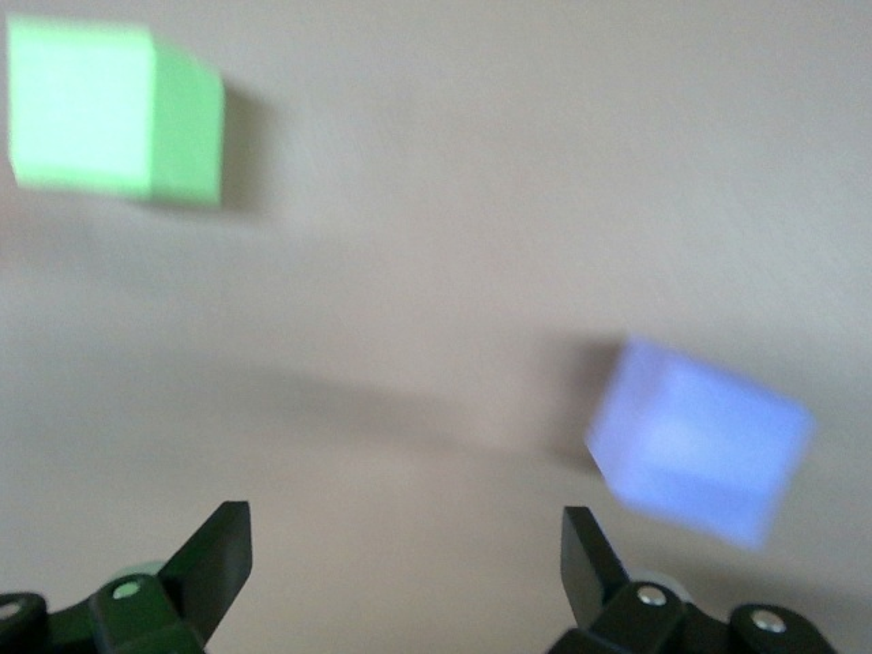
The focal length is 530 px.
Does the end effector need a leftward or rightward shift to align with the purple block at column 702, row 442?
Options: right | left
right
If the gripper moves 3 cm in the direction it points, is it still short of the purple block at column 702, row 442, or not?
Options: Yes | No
Yes
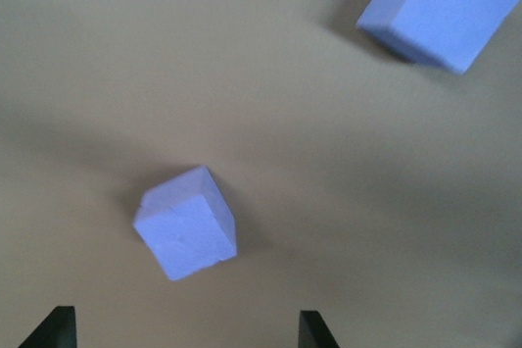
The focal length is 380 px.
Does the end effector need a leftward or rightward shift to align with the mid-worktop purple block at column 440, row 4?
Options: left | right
right
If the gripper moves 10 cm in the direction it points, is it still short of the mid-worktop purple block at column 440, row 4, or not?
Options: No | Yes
No
